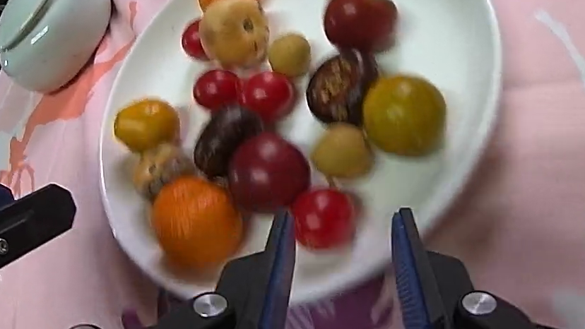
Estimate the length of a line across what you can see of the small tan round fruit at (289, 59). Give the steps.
Real span ≈ 2.5 cm
Edges: (289, 33), (289, 76)
Span in pixels = 76 - 33 = 43 px
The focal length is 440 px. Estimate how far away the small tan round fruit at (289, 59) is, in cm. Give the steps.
Depth = focal length × real span / span in pixels = 440 × 2.5 / 43 = 25.6 cm
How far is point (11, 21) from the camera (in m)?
0.321
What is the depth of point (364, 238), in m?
0.196
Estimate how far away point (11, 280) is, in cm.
27.6
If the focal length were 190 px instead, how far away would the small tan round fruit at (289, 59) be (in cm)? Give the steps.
Depth = focal length × real span / span in pixels = 190 × 2.5 / 43 = 11.0 cm
